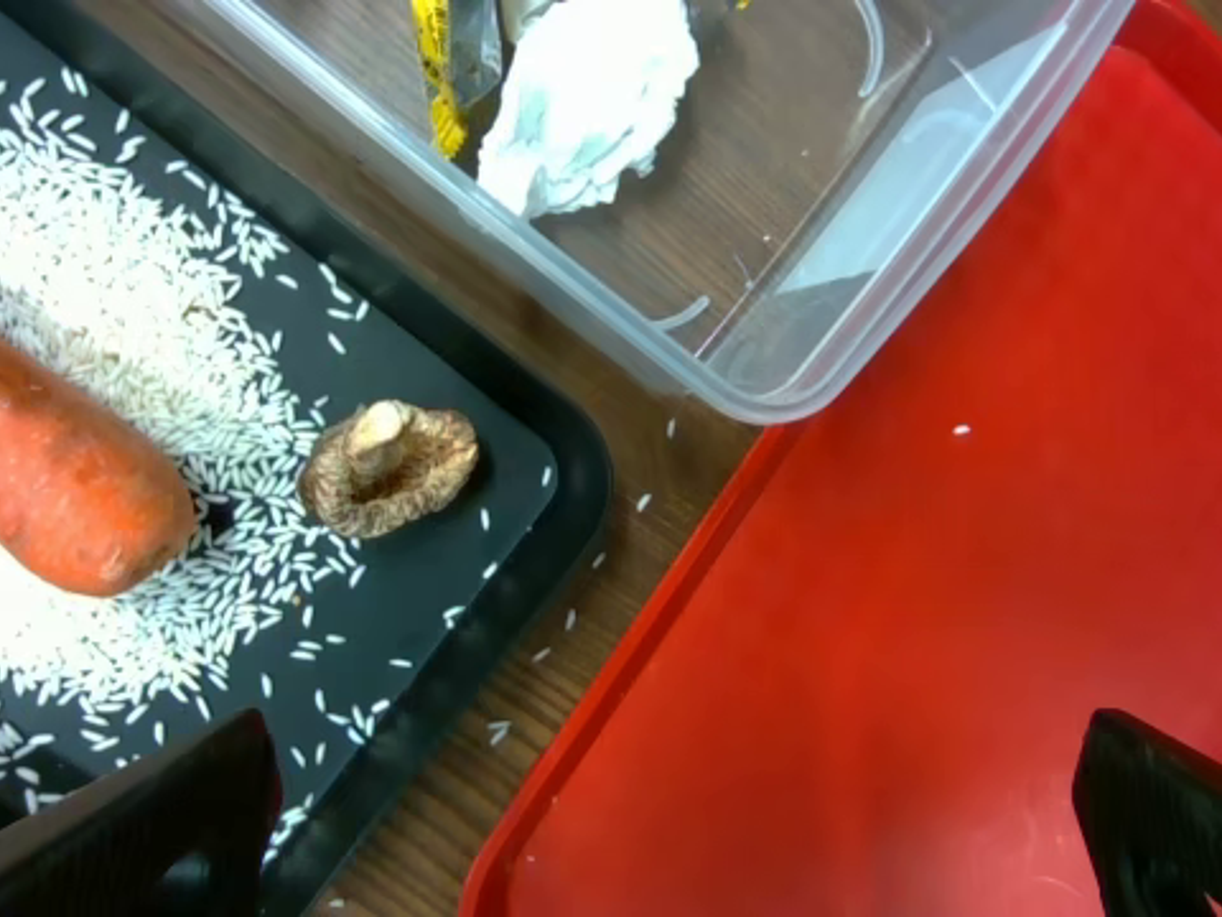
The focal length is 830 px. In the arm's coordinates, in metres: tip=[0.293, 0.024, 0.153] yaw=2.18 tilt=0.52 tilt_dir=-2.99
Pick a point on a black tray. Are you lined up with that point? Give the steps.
Black tray: at (446, 365)
Where the gripper would land: (551, 575)
Error right in the picture: about -0.030 m
Error up in the picture: about 0.061 m
Picture right, in the arm's axes = (cos(yaw), sin(yaw)) = (cos(2.18), sin(2.18)) = (-0.572, 0.820)
Picture up, in the arm's axes = (-sin(yaw), cos(yaw)) = (-0.820, -0.572)
Move = error right * picture right + error up * picture up = -0.030 * (-0.572, 0.820) + 0.061 * (-0.820, -0.572) = (-0.033, -0.059) m
Goal = tip + move = (0.293, 0.024) + (-0.033, -0.059) = (0.260, -0.035) m
Distance to move = sqrt((-0.033)^2 + (-0.059)^2) = 0.068 m
Lined up (within 0.02 m)? 0.068 >= 0.02, so no
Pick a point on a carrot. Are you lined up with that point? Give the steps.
Carrot: at (62, 475)
Where the gripper would land: (551, 575)
Error right in the picture: about -0.114 m
Error up in the picture: about 0.028 m
Picture right, in the arm's axes = (cos(yaw), sin(yaw)) = (cos(2.18), sin(2.18)) = (-0.572, 0.820)
Picture up, in the arm's axes = (-sin(yaw), cos(yaw)) = (-0.820, -0.572)
Move = error right * picture right + error up * picture up = -0.114 * (-0.572, 0.820) + 0.028 * (-0.820, -0.572) = (0.042, -0.109) m
Goal = tip + move = (0.293, 0.024) + (0.042, -0.109) = (0.335, -0.085) m
Distance to move = sqrt(0.042^2 + (-0.109)^2) = 0.117 m
Lined up (within 0.02 m)? 0.117 >= 0.02, so no
